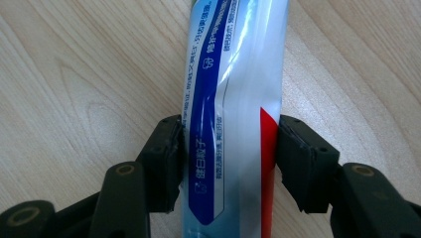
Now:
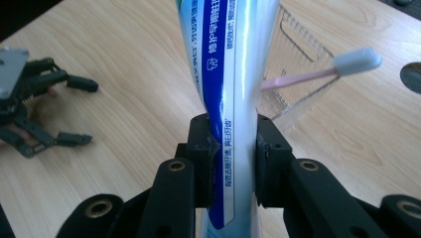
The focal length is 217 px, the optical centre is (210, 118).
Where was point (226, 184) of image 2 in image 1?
moved
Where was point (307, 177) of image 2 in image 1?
on the gripper
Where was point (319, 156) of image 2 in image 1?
out of view
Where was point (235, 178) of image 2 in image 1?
moved
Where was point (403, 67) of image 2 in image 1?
out of view
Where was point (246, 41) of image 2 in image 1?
moved
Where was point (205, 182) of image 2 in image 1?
on the gripper
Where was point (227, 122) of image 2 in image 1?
moved
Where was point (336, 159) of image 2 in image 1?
out of view
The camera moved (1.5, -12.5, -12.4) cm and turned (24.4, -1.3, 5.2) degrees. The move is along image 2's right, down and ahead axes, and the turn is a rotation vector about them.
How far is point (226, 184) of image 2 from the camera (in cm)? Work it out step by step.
Same point in image 1: it moved, so can't triangulate
Estimated depth ≈ 8.1 cm
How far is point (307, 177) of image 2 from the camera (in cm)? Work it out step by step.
Same point in image 1: it moves with the camera, so can't triangulate
Estimated depth ≈ 6.5 cm
